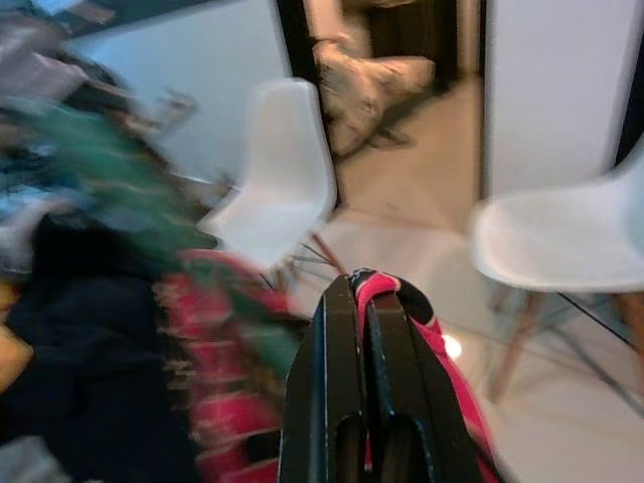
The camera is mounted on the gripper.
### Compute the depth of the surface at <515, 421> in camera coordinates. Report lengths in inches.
35.9 in from the camera.

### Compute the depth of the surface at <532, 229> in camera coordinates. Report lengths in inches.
35.6 in from the camera.

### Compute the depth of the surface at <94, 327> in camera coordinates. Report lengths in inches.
18.4 in from the camera.

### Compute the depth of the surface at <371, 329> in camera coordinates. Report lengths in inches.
3.2 in from the camera.

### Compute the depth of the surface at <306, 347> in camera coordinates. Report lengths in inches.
3.1 in from the camera.

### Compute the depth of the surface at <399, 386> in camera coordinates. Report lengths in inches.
2.7 in from the camera.

